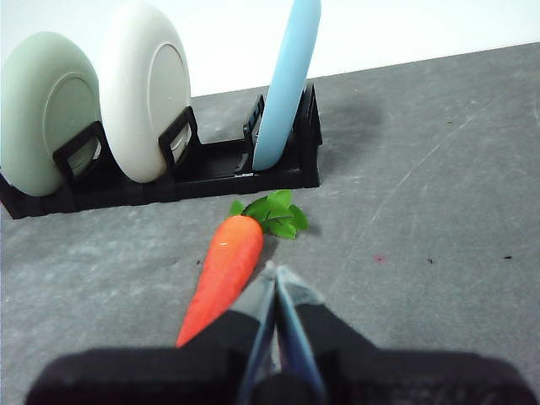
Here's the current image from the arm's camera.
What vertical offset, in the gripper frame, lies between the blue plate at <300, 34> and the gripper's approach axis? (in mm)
up 87 mm
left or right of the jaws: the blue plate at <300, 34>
right
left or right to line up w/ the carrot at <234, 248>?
left
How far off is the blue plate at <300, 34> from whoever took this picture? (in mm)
321 mm
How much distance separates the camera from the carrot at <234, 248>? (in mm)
299 mm
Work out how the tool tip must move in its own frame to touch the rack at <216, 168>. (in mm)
left 77 mm, down 66 mm, forward 359 mm
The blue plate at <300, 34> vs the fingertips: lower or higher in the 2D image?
higher
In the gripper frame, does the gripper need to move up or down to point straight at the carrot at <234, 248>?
down
